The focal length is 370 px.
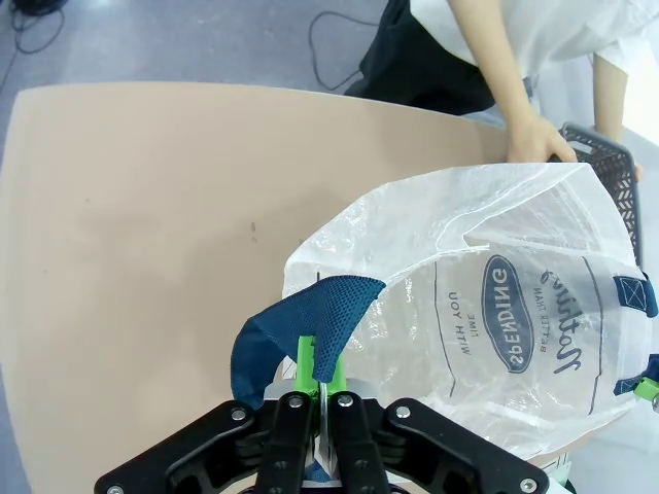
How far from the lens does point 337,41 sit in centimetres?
131.4

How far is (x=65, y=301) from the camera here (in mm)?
335

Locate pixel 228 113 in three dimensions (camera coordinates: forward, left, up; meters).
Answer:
(0.392, 0.114, 0.156)

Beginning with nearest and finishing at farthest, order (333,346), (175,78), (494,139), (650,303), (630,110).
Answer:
(333,346) → (650,303) → (494,139) → (630,110) → (175,78)

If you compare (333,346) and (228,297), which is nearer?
(333,346)

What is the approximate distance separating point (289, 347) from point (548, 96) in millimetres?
1511

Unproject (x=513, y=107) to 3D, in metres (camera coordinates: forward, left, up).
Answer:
(0.415, -0.236, 0.185)

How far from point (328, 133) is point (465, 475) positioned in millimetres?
399

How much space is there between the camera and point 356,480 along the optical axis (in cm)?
7.3

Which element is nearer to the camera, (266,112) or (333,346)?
(333,346)

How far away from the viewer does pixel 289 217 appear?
0.41 meters

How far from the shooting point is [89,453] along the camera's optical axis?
335mm

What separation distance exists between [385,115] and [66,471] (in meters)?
0.61

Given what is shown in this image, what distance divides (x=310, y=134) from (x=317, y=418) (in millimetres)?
362

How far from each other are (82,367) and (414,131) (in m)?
0.49

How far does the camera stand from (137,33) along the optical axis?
3.554 ft

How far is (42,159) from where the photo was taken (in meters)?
0.33

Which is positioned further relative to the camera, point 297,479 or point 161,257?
point 161,257

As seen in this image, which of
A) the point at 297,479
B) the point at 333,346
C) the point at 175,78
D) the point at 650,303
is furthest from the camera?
the point at 175,78

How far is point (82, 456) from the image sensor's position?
13.08 inches

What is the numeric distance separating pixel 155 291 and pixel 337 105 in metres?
0.30

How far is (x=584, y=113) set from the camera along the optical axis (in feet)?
3.32

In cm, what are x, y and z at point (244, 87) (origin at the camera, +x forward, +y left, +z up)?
(39.7, 9.8, 19.0)
